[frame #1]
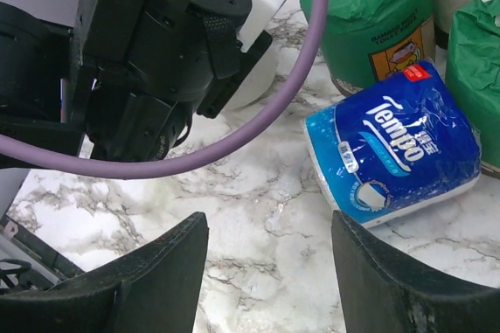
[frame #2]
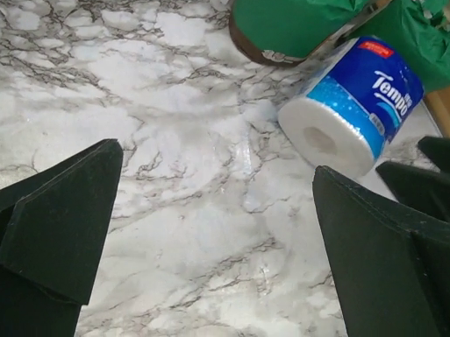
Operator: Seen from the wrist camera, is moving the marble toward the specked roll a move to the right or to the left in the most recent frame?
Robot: right
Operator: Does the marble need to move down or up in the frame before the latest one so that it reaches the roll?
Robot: up
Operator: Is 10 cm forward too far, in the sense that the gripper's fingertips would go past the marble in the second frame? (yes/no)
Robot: no
